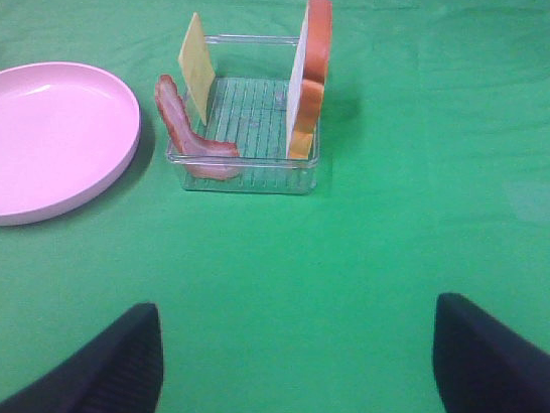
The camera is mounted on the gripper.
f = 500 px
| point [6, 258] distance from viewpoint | 16.7 inches |
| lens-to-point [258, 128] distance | 20.6 inches |
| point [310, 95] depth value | 16.5 inches |
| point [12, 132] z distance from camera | 20.2 inches |
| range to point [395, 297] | 15.5 inches |
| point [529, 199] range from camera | 17.9 inches |
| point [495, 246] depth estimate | 16.7 inches |
